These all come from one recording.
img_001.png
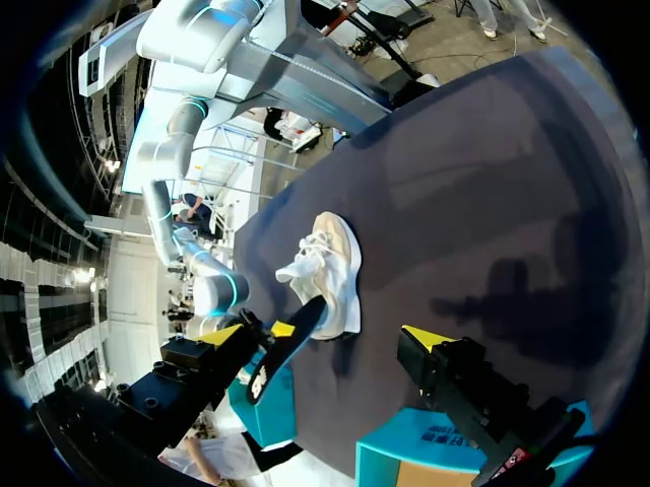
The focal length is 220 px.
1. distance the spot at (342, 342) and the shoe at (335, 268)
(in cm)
Approx. 18.8 cm
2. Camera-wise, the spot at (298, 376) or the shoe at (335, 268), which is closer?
The shoe at (335, 268)
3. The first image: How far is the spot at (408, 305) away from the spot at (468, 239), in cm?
Approx. 16.0 cm
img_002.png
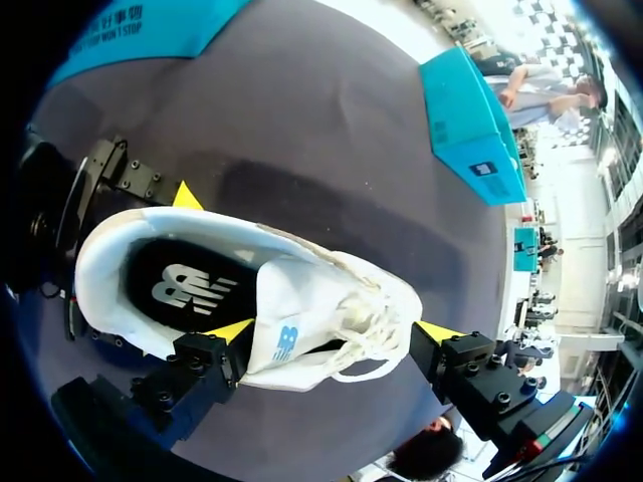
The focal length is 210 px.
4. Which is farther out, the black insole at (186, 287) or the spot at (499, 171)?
The spot at (499, 171)
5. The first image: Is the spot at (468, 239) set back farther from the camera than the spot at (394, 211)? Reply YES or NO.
NO
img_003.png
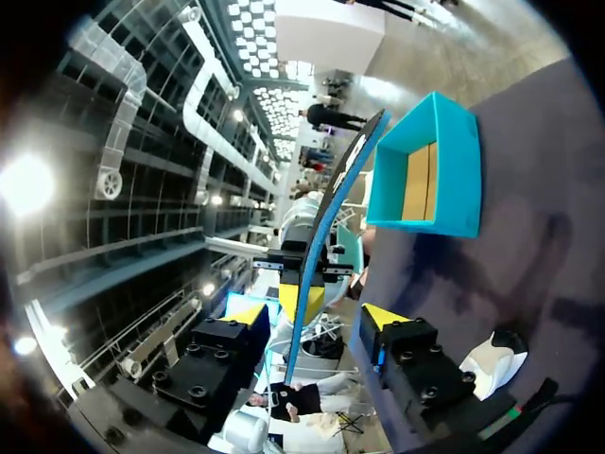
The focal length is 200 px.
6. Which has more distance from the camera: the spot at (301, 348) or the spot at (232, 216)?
The spot at (232, 216)
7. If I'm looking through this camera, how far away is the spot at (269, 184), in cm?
Approx. 764.8 cm
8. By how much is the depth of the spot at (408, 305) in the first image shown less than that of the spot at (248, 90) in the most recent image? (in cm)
584.0 cm
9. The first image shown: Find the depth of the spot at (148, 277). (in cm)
Approx. 523.3 cm
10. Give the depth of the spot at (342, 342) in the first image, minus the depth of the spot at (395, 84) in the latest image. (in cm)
-197.7 cm
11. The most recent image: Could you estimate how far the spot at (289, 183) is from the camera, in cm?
Approx. 717.6 cm
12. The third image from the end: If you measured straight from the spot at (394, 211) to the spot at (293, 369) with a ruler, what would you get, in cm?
Approx. 55.5 cm
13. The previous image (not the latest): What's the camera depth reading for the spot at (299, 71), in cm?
Approx. 19.8 cm
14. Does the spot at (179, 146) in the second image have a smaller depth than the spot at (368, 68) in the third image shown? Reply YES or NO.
YES
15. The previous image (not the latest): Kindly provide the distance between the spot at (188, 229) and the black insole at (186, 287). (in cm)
Approx. 5.2 cm
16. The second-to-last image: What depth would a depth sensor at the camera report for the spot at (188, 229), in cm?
Approx. 8.7 cm
